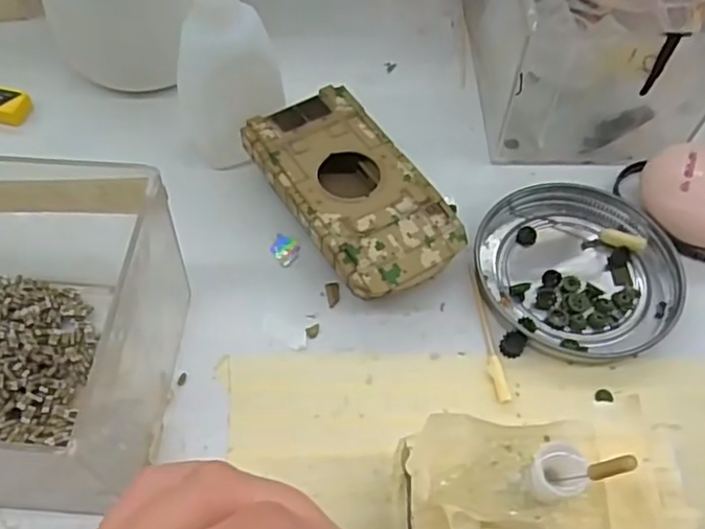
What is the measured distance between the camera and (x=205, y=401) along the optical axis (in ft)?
0.779

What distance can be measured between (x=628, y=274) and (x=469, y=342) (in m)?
0.074

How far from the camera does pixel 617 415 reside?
0.205m

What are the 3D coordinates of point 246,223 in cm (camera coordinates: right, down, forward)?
(-4.5, -1.7, 28.4)

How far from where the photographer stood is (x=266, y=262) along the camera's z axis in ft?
0.891

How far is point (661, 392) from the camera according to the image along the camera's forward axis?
245 mm

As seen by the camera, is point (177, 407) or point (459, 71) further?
point (459, 71)

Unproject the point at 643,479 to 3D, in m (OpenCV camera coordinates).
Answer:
(0.083, 0.061, 0.192)

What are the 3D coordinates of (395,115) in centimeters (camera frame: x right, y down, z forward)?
(2.1, -7.1, 32.2)

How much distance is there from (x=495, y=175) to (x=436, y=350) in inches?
3.65

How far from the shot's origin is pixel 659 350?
253mm

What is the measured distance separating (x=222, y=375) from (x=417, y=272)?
80mm

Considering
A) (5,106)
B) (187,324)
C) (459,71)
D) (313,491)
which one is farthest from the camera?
(459,71)

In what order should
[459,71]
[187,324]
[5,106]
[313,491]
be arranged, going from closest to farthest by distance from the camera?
1. [313,491]
2. [187,324]
3. [5,106]
4. [459,71]

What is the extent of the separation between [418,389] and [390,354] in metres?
0.017

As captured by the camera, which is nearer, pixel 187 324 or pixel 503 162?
pixel 187 324

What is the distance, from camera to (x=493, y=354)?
248 mm

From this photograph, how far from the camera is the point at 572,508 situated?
189 mm

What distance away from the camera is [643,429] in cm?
20.3

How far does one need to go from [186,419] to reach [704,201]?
0.698ft

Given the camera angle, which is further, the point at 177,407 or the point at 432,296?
the point at 432,296

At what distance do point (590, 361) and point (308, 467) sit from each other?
0.110m

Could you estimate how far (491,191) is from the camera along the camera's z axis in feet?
0.962
